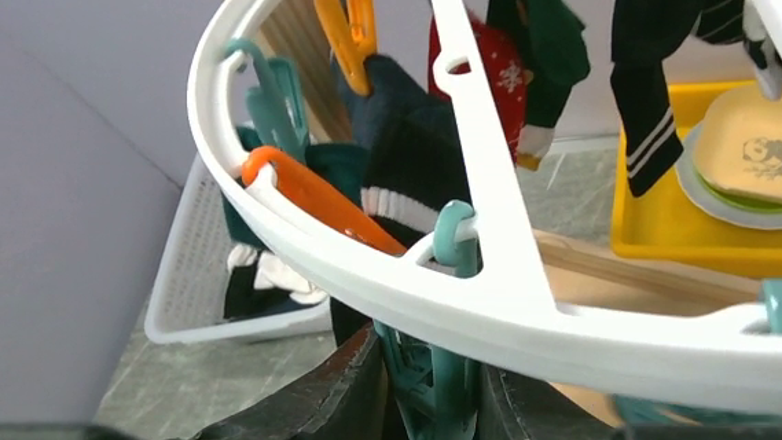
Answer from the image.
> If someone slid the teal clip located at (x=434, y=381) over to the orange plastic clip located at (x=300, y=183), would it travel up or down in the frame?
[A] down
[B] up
B
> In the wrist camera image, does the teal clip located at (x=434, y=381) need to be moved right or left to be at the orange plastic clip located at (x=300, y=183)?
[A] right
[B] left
B
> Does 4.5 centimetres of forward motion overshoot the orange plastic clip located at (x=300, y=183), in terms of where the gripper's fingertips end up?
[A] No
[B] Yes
B
